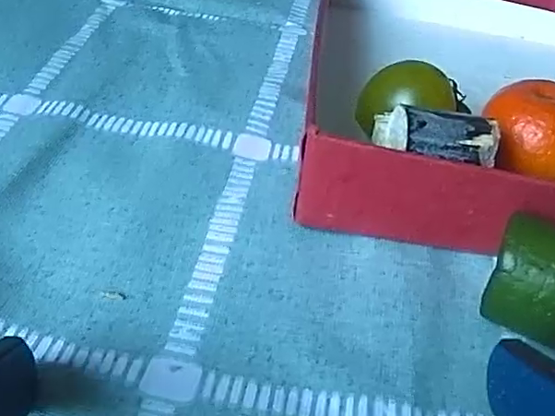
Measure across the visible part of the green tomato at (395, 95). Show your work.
Actual size: about 3.4 cm
Edge pixels: (354, 108), (449, 79)
Size in pixels = sqrt((449 - 354)^2 + (108 - 79)^2) = 99 px
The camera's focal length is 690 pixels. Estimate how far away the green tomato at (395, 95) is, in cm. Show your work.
Distance = focal length * actual size / size in pixels = 690 * 3.4 / 99 = 23.7 cm
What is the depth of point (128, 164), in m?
0.228
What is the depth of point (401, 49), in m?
0.313
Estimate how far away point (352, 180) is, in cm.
19.4
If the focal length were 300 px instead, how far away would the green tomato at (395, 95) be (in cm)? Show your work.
Distance = focal length * actual size / size in pixels = 300 * 3.4 / 99 = 10.3 cm
